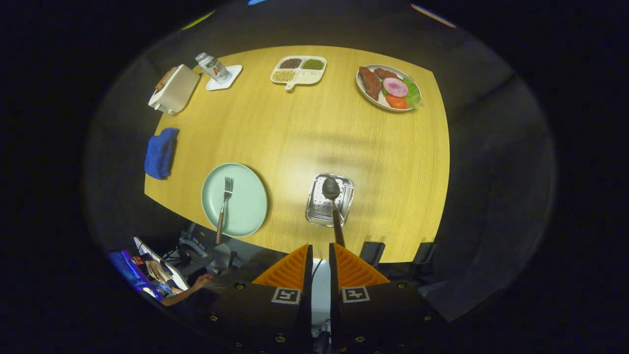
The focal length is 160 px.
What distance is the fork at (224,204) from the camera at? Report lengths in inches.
15.1 inches

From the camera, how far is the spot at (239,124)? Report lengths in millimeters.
402 millimeters

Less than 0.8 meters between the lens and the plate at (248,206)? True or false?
true

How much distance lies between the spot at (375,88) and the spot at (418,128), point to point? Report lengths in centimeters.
17.9 centimeters

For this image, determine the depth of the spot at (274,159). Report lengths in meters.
0.394 meters

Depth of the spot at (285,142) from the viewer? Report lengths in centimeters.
39.3 centimeters

